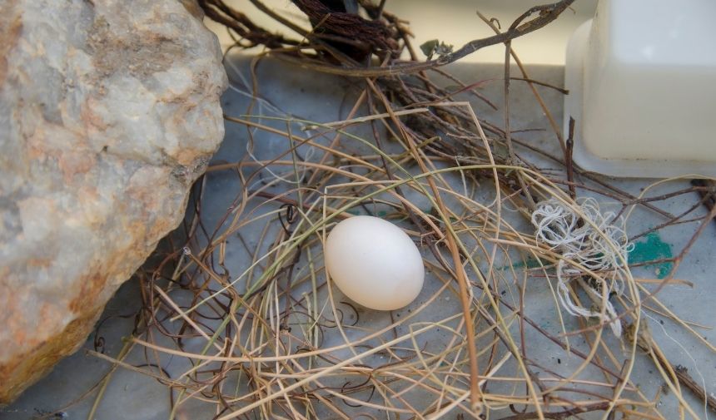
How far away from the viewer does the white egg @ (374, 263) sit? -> Roughly 13.9 inches from the viewpoint.
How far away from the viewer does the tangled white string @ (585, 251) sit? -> Roughly 14.6 inches from the viewpoint.
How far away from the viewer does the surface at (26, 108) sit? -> Roughly 12.9 inches from the viewpoint.
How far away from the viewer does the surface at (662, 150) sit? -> Roughly 15.3 inches from the viewpoint.
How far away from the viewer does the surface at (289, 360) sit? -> Roughly 14.6 inches from the viewpoint.
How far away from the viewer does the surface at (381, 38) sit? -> Roughly 15.5 inches from the viewpoint.
